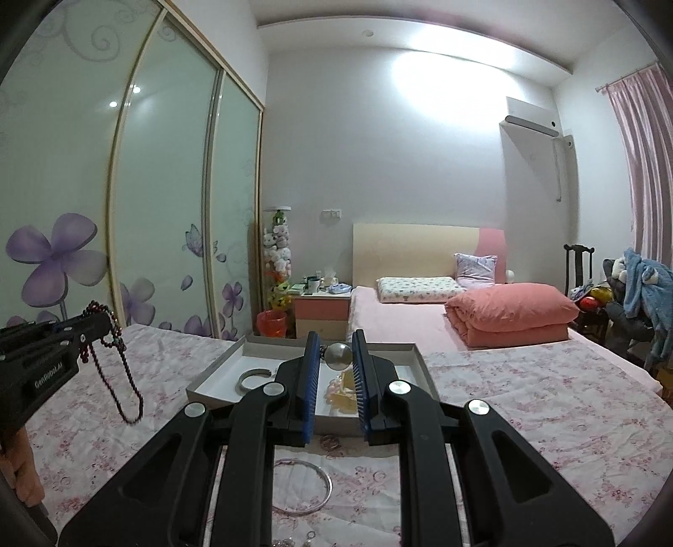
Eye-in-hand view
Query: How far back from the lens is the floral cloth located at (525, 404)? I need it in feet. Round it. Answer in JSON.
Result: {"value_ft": 1}
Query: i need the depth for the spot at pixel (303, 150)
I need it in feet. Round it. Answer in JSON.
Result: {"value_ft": 7}
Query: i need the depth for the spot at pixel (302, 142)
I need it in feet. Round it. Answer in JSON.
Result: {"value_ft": 7}
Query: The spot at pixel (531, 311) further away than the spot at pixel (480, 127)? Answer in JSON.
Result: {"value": false}
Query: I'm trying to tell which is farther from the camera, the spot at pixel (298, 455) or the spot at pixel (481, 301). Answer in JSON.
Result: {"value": "spot at pixel (481, 301)"}
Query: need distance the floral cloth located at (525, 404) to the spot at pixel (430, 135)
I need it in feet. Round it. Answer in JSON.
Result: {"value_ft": 8}
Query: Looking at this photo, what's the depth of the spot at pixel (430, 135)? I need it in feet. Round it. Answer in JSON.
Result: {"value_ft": 7}
